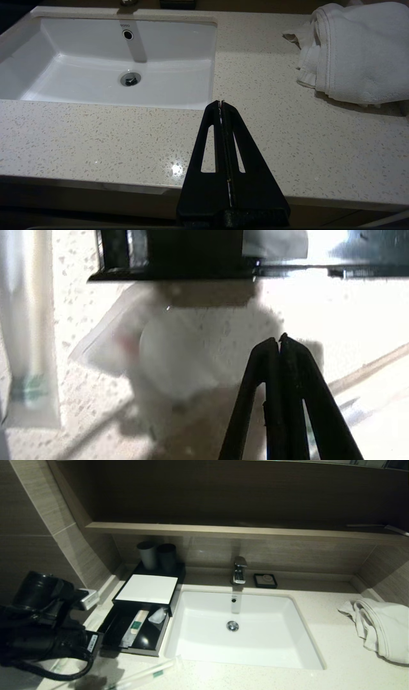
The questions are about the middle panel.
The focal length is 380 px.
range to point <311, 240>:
22.5 centimetres
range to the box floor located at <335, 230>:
22.1 centimetres
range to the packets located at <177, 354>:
24.5 centimetres
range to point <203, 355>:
24.8 centimetres
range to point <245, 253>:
23.2 centimetres
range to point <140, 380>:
24.3 centimetres
